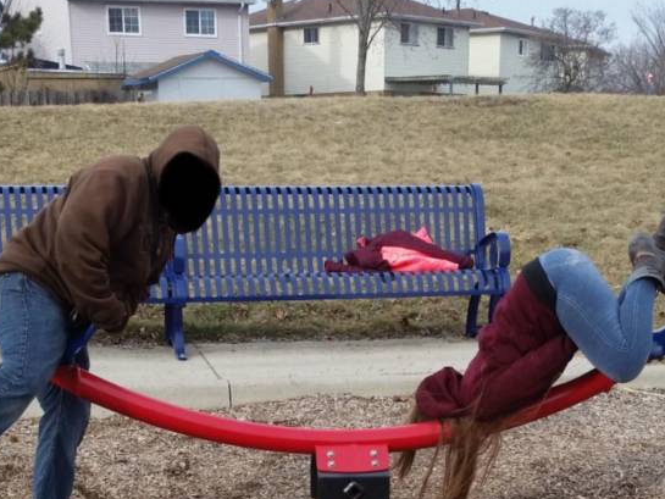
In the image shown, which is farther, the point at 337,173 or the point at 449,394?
the point at 337,173

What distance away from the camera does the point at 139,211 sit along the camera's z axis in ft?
10.3

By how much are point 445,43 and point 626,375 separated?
42997 millimetres

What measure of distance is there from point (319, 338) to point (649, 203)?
4.58m

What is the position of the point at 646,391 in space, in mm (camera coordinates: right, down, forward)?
(1734, 783, 5455)

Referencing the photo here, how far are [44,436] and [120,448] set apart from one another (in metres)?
0.98

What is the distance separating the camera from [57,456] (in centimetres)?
352

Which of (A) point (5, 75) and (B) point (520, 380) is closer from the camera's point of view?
(B) point (520, 380)

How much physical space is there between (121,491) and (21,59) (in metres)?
18.6

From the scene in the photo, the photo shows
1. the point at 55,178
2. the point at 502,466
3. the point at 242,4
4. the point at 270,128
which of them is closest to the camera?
the point at 502,466

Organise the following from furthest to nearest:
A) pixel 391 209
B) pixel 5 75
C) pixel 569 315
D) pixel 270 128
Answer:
1. pixel 5 75
2. pixel 270 128
3. pixel 391 209
4. pixel 569 315

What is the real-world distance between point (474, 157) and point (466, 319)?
15.4 feet

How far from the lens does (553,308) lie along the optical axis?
3.37 metres

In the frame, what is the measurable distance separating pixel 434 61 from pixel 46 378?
4240 cm

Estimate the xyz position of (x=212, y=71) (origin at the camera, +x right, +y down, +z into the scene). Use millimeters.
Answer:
(-4252, -6343, 35532)

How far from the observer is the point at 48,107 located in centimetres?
1208

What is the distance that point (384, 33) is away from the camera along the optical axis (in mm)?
42166

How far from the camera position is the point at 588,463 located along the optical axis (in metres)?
4.35

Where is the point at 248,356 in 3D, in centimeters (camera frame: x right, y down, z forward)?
(-50, 64, 594)

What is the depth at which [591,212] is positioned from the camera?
30.3 feet

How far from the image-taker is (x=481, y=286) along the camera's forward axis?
240 inches

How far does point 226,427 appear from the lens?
3.51 m

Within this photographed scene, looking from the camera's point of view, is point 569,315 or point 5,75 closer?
point 569,315
